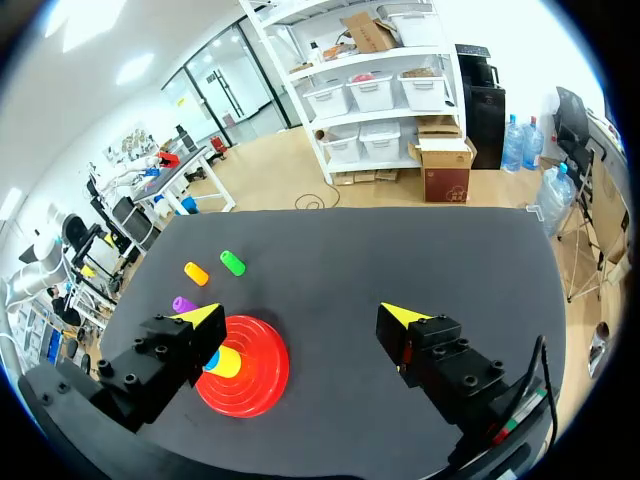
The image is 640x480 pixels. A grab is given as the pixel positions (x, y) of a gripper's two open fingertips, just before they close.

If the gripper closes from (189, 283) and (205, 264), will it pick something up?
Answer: Yes

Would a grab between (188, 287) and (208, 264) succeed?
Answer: Yes

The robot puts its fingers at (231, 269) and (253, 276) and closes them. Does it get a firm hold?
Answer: No

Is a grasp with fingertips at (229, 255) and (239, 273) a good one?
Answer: Yes

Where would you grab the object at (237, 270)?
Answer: [[226, 272], [242, 255]]

